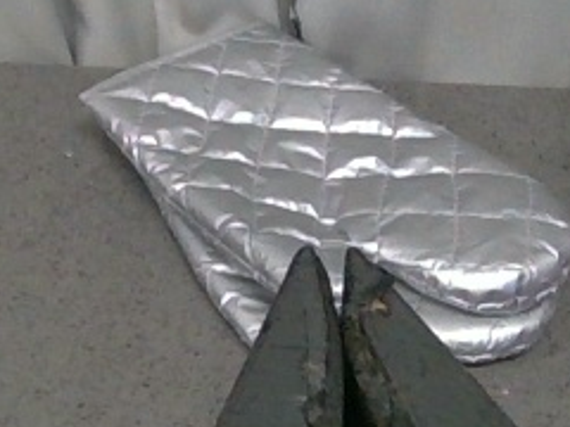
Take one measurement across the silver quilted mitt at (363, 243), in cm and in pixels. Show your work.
True span ≈ 27.5 cm
Edges: (96, 87), (532, 343)
Span in the image = √((532 − 96)² + (343 − 87)²) = 506 px
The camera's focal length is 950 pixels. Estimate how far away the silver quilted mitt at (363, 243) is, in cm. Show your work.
Distance from the camera = focal length × true span ÷ span in the image = 950 × 27.5 ÷ 506 = 51.6 cm
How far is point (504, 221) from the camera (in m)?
0.454
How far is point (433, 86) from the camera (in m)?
0.649
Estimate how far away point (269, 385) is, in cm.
7.6
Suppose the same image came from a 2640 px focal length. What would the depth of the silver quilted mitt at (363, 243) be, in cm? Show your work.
Distance from the camera = focal length × true span ÷ span in the image = 2640 × 27.5 ÷ 506 = 143.5 cm
